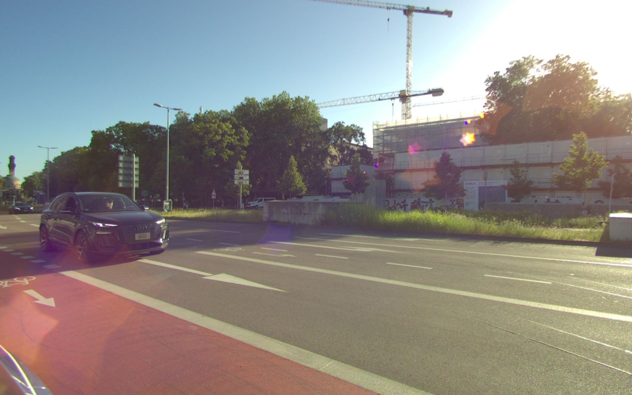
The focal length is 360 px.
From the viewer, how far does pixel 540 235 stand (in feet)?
36.5

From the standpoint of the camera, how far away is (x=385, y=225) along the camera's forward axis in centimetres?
1442

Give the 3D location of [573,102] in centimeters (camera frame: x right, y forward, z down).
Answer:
(3282, 4685, -1180)

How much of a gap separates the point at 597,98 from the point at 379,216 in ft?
156

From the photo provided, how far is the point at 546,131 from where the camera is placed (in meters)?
48.5

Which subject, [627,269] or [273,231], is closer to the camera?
[627,269]

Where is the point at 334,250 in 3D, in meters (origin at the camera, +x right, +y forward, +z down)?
(0.48, 9.85, 1.40)

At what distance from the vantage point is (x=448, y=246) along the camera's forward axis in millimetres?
10400

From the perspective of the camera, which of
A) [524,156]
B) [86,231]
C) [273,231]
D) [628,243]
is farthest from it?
[524,156]

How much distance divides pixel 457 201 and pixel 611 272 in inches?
1680

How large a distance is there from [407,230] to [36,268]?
1125 centimetres

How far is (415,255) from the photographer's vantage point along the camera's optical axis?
28.9ft

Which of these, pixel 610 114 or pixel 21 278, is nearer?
pixel 21 278

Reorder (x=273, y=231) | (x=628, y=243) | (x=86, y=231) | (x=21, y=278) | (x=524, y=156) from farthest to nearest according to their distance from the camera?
(x=524, y=156)
(x=273, y=231)
(x=628, y=243)
(x=86, y=231)
(x=21, y=278)

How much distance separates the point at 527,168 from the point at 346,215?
37.1 metres

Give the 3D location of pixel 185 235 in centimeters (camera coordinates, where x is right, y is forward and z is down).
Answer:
(-524, 1435, 148)

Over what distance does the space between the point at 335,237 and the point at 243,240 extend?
323cm

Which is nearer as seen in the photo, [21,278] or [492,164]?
[21,278]

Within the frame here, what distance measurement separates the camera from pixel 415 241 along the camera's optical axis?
1133cm

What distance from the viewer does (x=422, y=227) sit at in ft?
44.1

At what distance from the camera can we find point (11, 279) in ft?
22.2

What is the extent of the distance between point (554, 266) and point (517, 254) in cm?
165

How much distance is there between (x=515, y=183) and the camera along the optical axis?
41568mm
